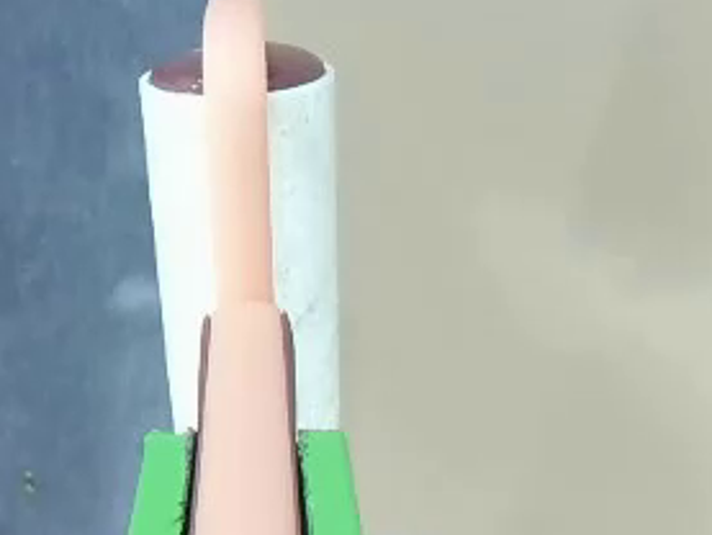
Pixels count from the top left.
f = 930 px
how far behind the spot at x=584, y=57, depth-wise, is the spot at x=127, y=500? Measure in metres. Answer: around 1.08 meters
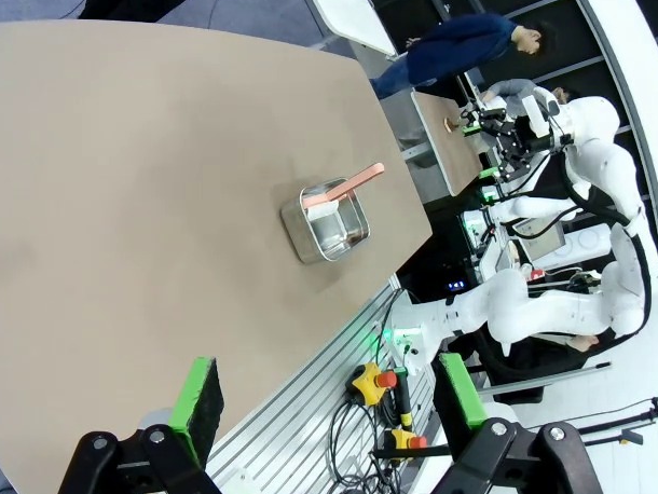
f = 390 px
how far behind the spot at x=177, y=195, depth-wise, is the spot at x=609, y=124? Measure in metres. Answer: around 0.14 meters
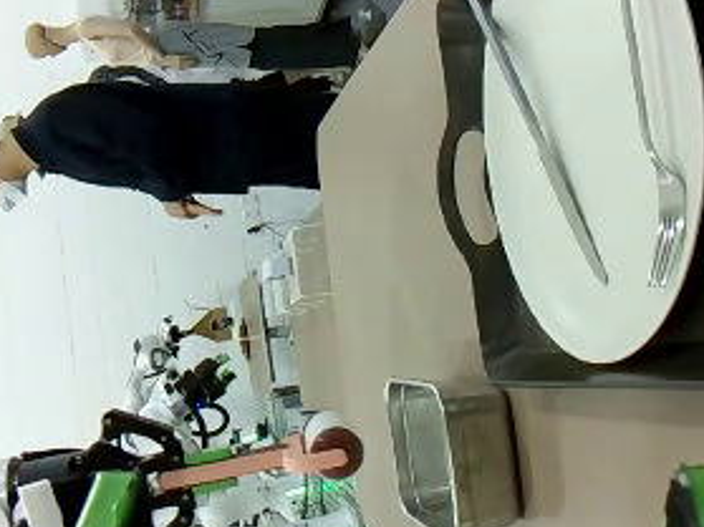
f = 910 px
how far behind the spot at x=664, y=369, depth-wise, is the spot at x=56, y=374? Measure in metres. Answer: around 4.02 meters
